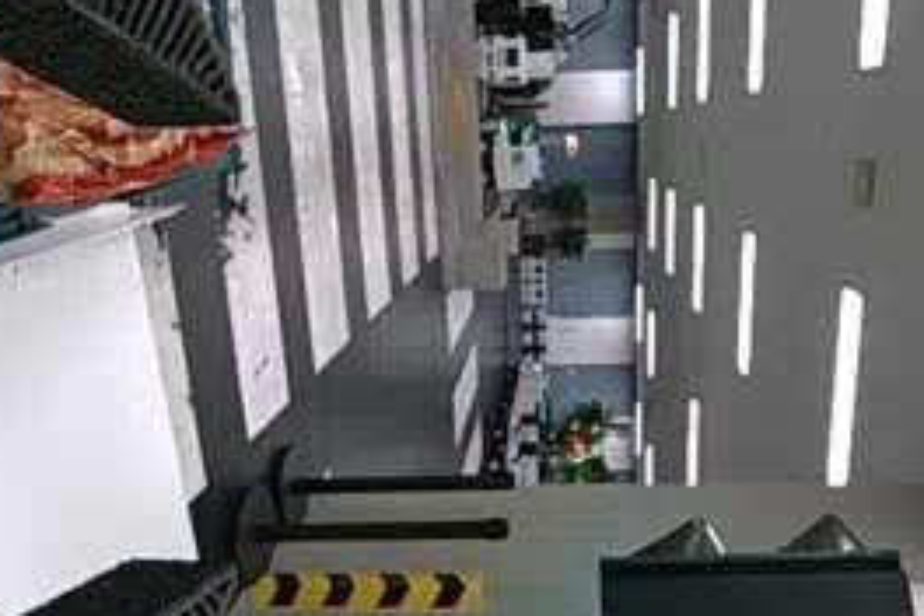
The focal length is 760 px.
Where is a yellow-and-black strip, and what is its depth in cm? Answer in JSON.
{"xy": [358, 593], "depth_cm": 255.3}
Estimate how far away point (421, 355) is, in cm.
569.9
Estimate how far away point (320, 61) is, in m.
3.432
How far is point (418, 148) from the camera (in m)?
5.699
